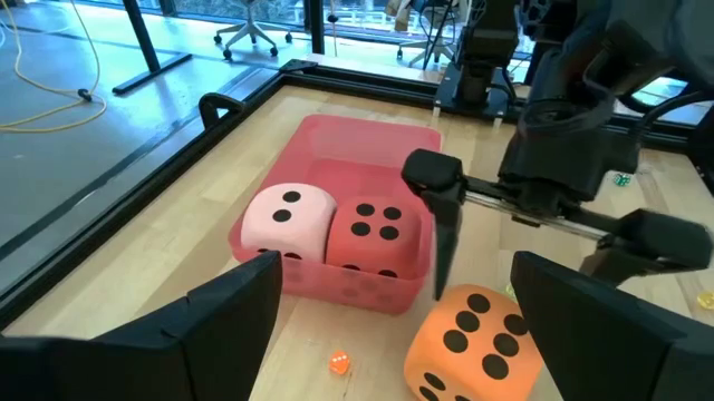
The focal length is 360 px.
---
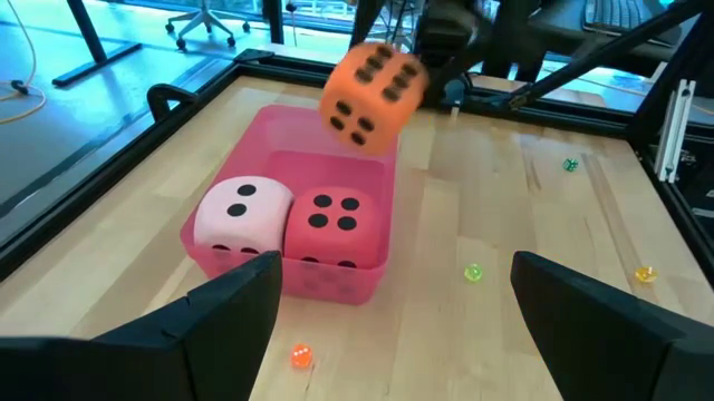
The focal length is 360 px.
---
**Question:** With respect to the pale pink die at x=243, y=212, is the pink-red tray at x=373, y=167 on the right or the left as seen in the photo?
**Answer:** Right

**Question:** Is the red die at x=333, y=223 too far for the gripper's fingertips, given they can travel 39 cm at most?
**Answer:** No

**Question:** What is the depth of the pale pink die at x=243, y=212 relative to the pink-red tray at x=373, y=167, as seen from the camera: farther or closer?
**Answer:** Closer

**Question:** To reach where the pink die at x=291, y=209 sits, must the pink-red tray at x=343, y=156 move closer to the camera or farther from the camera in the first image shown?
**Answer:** Closer

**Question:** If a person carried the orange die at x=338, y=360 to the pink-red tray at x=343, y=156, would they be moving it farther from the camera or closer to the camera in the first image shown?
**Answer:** Farther

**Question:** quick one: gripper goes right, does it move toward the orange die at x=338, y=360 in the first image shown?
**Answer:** No

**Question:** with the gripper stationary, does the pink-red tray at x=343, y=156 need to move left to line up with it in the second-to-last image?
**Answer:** No

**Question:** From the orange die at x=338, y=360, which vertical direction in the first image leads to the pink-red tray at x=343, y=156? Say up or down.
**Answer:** Up

